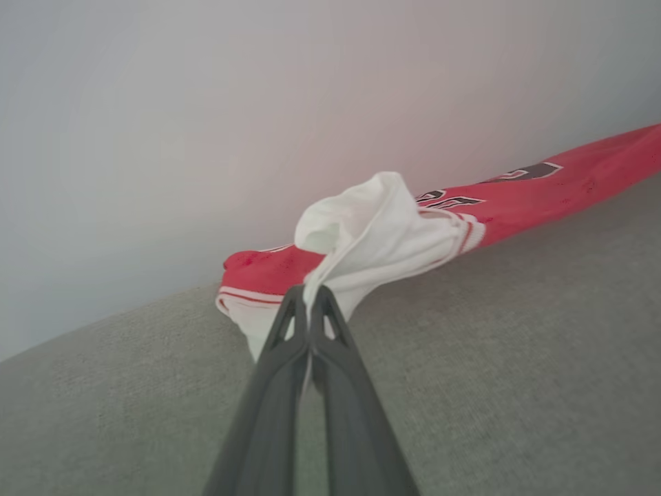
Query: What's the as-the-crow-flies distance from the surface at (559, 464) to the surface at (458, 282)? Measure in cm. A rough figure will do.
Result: roughly 11 centimeters
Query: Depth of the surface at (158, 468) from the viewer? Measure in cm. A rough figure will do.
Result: roughly 18 centimeters
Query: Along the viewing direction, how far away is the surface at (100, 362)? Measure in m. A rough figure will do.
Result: roughly 0.23 meters
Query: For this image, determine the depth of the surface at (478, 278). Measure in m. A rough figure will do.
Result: roughly 0.23 meters
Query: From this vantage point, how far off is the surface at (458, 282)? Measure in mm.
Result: roughly 231 millimeters
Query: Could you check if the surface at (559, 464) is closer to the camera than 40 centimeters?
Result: yes
